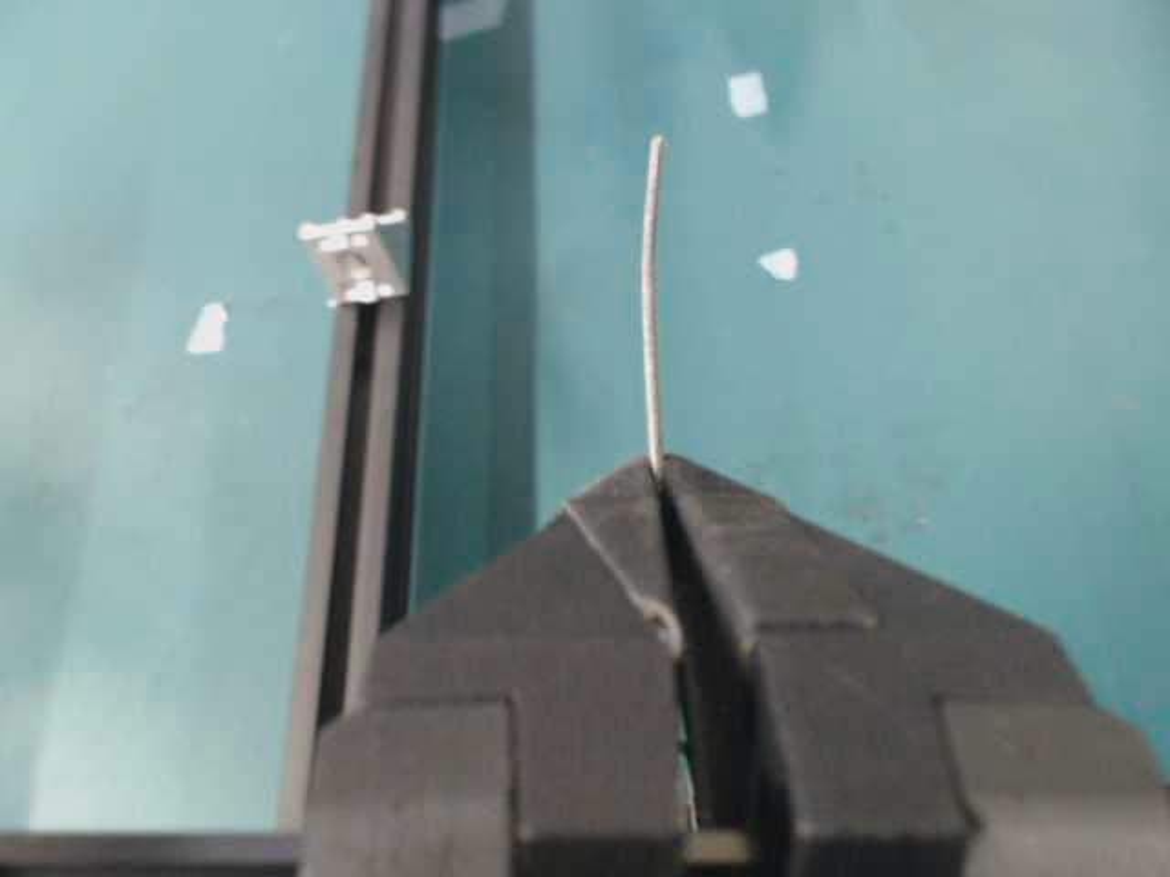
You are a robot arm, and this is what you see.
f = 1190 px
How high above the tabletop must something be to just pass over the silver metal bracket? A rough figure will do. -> Roughly 6 cm.
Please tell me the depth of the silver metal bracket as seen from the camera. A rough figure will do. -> Roughly 30 cm.
